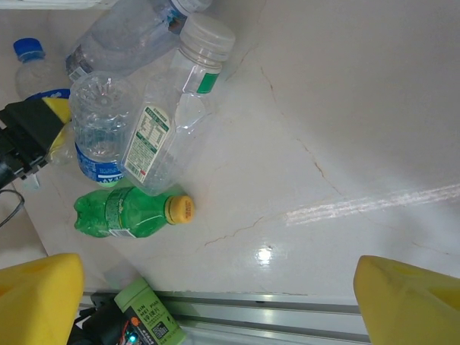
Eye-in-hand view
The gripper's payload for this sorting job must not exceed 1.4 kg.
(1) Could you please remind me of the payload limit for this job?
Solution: 1.4 kg
(2) Looking at the image, how far left or right of the fingertips is the green-and-white label @ column 164, row 132, in m?
Solution: 0.045 metres left.
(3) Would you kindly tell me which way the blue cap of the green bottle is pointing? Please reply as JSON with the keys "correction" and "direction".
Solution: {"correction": "The cap of the green bottle is yellow-orange, not blue.", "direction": "right"}
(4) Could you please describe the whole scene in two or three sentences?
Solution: Several plastic bottles, mostly clear and one green, lie together on the left side of a pale, glossy surface. The surface has some thin crack-like lines and a whitish streak on the right. Yellow gripper fingers show at the lower left and right, with metal rails and a green-and-black device along the bottom edge.
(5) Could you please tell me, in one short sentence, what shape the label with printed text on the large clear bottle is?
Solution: The label is roughly rectangular.
(6) How distant is the yellow-capped bottle @ column 126, row 212 from the gripper fingertips, in m?
Solution: 0.250 metres.
